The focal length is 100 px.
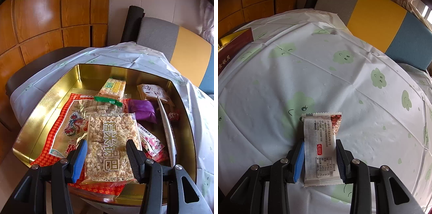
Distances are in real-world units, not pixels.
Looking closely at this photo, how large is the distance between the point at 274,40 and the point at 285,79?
0.16 m

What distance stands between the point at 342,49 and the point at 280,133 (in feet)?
0.76

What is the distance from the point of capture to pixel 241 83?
0.13m

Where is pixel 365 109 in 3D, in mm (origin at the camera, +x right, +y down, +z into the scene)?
(67, 4, 158)

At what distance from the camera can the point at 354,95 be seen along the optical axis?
166 millimetres

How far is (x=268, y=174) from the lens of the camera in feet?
0.19

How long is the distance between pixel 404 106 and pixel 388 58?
0.18 m

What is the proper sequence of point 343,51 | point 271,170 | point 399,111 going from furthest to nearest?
point 343,51
point 399,111
point 271,170

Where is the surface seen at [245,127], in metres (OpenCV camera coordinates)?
(-0.109, 0.026, 0.106)

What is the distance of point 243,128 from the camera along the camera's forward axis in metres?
0.10

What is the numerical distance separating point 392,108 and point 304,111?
172mm

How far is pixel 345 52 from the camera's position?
0.22 m

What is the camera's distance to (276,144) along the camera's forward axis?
108mm

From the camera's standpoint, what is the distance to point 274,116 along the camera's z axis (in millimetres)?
123

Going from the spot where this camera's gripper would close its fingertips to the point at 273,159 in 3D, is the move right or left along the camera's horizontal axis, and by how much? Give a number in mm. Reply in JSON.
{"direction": "left", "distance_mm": 57}

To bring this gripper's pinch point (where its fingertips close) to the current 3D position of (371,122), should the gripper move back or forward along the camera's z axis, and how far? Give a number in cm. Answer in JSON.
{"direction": "forward", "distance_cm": 2.4}

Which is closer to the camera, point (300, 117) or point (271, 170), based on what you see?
point (271, 170)

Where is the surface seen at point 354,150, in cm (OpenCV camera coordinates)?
(4.0, 5.8, 12.5)

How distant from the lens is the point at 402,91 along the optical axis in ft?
0.68

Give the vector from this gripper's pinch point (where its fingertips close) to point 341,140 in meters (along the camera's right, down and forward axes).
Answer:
(0.028, -0.003, 0.002)

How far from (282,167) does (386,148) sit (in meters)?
0.15

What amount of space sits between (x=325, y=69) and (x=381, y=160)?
18.1cm

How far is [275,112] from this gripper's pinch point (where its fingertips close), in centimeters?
7.4

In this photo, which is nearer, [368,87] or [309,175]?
[309,175]

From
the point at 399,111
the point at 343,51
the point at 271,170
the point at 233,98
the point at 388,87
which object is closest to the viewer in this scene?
the point at 271,170

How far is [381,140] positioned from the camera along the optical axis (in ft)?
0.46
